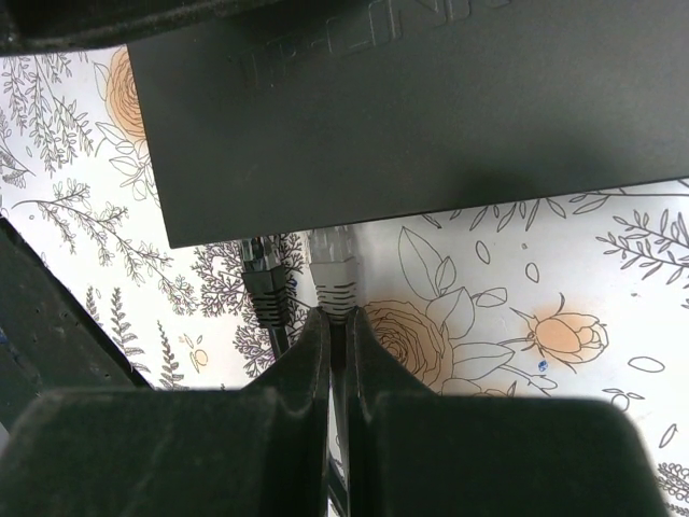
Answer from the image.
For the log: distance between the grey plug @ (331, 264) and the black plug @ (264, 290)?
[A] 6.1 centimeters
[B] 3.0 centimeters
B
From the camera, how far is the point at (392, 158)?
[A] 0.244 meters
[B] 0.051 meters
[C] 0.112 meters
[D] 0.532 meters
C
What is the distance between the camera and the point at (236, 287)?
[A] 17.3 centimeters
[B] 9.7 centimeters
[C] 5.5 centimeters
A
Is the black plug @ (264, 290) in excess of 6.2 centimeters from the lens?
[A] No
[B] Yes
B
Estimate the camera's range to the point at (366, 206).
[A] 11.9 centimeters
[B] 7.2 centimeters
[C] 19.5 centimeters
A
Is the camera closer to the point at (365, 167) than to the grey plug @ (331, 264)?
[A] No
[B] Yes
B
